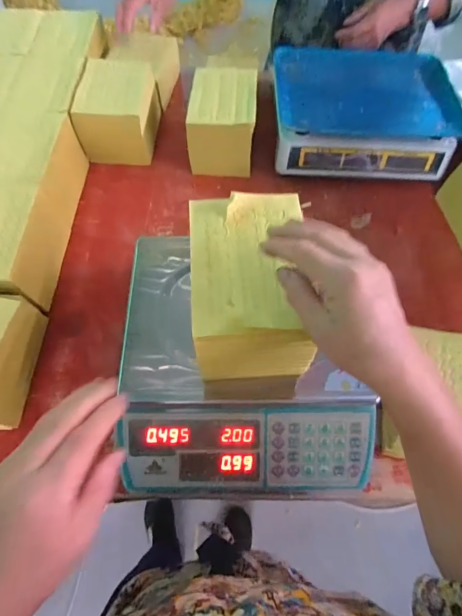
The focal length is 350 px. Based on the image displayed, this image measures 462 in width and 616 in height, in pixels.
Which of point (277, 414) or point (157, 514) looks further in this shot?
point (157, 514)

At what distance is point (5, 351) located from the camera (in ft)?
1.35

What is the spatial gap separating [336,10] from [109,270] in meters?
0.80

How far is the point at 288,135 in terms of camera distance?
0.61m

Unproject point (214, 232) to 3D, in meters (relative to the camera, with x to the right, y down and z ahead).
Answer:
(-0.017, -0.079, 0.364)

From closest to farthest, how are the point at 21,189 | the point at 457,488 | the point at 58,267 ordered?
the point at 457,488 → the point at 21,189 → the point at 58,267

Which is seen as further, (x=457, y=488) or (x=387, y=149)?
(x=387, y=149)

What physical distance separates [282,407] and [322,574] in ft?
3.31

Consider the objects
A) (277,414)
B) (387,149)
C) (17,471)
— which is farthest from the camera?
(387,149)

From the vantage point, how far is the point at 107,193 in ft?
2.13

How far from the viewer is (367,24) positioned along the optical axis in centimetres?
74.4

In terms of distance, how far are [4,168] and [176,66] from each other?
0.47 m

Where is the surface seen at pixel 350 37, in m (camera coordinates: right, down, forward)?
(0.252, -0.572, 0.743)

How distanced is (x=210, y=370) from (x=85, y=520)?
155 millimetres

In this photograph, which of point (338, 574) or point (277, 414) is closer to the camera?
point (277, 414)

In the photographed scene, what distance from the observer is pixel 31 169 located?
20.38 inches

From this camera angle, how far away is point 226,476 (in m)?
0.41

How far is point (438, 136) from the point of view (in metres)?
0.62

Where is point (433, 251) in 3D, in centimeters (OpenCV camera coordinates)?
(34.5, -9.7, 59.9)

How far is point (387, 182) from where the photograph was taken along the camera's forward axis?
67.8 cm

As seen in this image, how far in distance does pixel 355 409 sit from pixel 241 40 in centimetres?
257.7

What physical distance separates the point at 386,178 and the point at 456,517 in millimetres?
574

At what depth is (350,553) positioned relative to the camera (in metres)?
1.11
